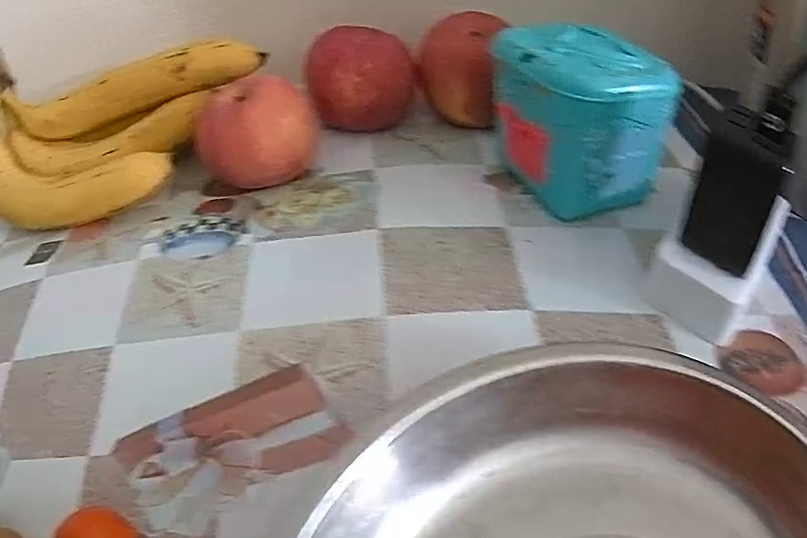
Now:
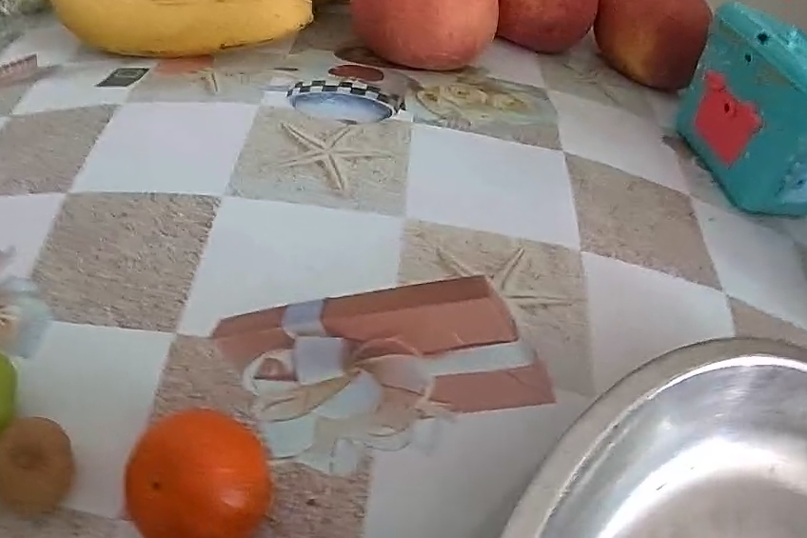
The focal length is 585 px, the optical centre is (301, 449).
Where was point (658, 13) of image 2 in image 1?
[461, 61]
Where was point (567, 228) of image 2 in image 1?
[374, 299]
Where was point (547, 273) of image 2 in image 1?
[352, 345]
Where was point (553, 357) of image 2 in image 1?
[354, 414]
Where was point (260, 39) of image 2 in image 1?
[135, 199]
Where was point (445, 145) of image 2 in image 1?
[277, 255]
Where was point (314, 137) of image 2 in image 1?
[177, 278]
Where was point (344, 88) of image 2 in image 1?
[201, 226]
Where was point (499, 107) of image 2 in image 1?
[326, 203]
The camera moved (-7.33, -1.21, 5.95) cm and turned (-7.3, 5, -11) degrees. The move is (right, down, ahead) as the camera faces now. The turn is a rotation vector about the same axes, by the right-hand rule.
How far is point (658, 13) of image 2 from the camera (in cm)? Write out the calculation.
In image 1: (461, 61)
Lens distortion: too large to triangulate
Depth ≈ 20.4 cm
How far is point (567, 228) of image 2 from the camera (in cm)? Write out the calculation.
In image 1: (374, 299)
Lens distortion: too large to triangulate
Depth ≈ 19.3 cm
